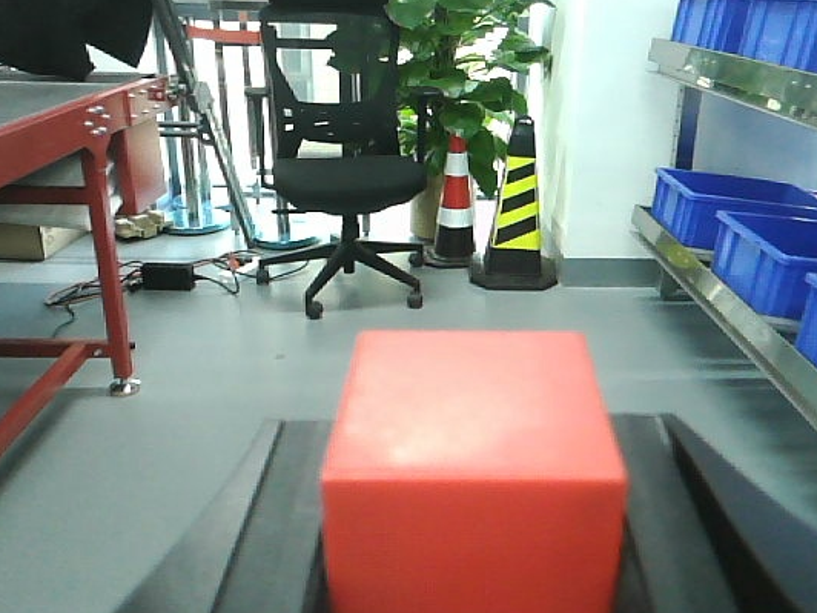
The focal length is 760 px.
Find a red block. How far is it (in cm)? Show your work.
Location: (476, 478)
Edges: (323, 493), (625, 493)
Size in the image = 625 − 323 = 302 px
Real size ≈ 3.1 cm
Depth = focal length × real size / size in the image = 760 × 3.1 / 302 = 7.8 cm
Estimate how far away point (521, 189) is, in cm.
274.2
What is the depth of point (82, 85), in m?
2.057
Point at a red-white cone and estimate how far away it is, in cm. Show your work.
Location: (452, 251)
Edges: (449, 142), (449, 266)
Size in the image = 266 − 142 = 124 px
Real size ≈ 48.8 cm
Depth = focal length × real size / size in the image = 760 × 48.8 / 124 = 299.1 cm
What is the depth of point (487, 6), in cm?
274.9
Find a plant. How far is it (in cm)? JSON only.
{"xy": [455, 5], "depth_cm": 276.7}
